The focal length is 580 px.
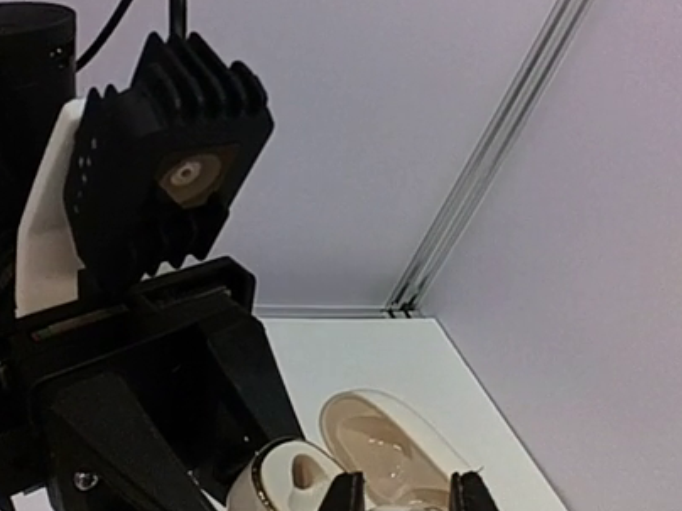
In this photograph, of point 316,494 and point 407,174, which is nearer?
point 316,494

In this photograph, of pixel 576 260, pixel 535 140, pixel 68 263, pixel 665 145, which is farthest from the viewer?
pixel 535 140

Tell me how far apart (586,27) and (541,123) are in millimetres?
142

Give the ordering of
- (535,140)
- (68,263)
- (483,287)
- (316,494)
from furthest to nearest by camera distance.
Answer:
1. (483,287)
2. (535,140)
3. (68,263)
4. (316,494)

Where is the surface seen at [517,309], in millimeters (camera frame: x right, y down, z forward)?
(229, 73, 728)

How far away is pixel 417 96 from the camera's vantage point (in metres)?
0.677

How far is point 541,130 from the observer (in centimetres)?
70.7

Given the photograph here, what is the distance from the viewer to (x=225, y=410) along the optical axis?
156 millimetres

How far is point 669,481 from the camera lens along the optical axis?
0.520 metres

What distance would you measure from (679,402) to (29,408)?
59.6 centimetres

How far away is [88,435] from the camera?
120 mm

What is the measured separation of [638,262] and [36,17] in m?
0.605

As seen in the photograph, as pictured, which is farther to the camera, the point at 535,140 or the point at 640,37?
the point at 535,140

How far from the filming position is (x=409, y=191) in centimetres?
77.9

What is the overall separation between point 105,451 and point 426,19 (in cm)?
59.8

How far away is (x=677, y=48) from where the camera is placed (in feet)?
1.753

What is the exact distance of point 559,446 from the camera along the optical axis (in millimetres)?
652

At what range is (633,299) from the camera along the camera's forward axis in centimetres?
58.1

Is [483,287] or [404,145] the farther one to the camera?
[483,287]

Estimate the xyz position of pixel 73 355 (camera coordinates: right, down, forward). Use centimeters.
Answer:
(-6.8, 2.6, 13.5)

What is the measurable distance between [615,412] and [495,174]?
0.362 metres

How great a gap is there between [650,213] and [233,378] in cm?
56.1

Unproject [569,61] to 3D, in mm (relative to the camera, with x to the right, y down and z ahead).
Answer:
(292, -247, 669)
